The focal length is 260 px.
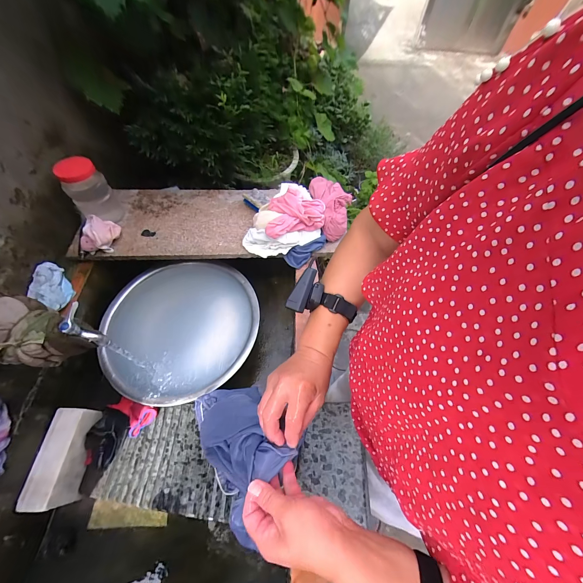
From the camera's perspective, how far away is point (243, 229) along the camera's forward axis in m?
0.82

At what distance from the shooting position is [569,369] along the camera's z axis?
0.13 meters

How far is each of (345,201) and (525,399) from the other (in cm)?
71.6

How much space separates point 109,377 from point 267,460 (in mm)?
577

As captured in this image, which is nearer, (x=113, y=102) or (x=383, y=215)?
(x=383, y=215)

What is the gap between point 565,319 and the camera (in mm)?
134

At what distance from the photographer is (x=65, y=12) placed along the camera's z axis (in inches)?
25.56

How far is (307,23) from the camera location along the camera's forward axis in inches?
45.81

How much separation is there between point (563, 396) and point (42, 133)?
3.482 ft

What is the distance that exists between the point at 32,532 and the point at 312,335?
2.638 ft

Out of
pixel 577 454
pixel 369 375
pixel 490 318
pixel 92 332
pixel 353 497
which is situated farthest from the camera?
pixel 92 332

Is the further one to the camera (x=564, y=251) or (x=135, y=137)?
(x=135, y=137)

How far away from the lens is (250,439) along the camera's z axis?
37.2 centimetres

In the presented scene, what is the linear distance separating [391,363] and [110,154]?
1110 millimetres

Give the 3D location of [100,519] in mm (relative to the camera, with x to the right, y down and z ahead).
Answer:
(-473, 565, 639)

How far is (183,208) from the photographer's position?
857 millimetres

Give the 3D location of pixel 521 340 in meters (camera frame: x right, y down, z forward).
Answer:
(0.135, 0.029, 0.152)

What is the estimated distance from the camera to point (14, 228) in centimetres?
61.3

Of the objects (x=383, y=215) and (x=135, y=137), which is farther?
(x=135, y=137)

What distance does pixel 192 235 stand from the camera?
79.8 cm

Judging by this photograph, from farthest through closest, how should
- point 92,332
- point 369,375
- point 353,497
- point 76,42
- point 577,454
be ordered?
point 76,42, point 92,332, point 353,497, point 369,375, point 577,454

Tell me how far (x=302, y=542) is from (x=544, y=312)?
29.4 centimetres

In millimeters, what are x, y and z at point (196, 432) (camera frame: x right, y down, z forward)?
(-219, 326, 597)
